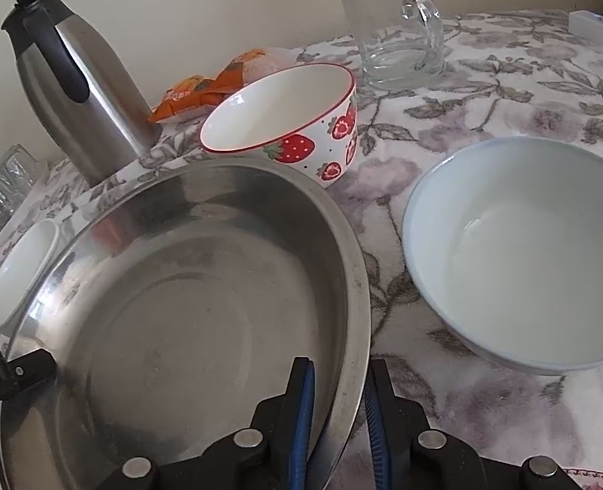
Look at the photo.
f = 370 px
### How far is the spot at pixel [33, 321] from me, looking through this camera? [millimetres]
Roughly 199 millimetres from the viewpoint.

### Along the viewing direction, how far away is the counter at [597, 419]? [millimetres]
Its depth is about 102 millimetres.

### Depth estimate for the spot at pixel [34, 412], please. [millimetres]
The spot at pixel [34, 412] sits about 169 millimetres away.

